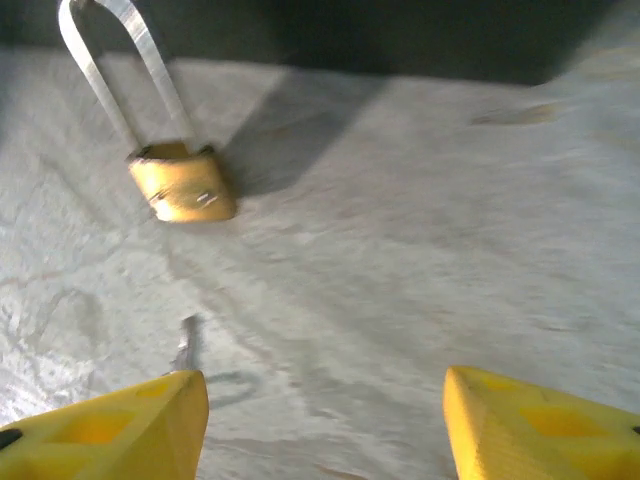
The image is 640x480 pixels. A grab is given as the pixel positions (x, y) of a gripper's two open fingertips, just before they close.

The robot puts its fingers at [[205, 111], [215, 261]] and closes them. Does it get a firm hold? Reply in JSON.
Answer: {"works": true}

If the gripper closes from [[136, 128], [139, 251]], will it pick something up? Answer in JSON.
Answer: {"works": false, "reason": "slips"}

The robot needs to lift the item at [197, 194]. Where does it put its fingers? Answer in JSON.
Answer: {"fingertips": [[136, 188], [267, 185]]}

